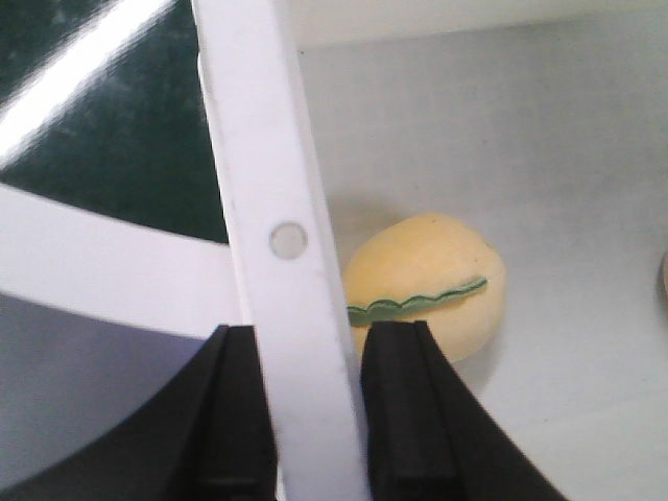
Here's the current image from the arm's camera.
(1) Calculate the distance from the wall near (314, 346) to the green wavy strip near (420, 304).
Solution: 0.158m
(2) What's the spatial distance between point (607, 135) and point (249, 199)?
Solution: 0.342m
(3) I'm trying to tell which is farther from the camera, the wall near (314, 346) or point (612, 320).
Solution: point (612, 320)
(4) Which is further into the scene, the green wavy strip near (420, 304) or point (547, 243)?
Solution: point (547, 243)
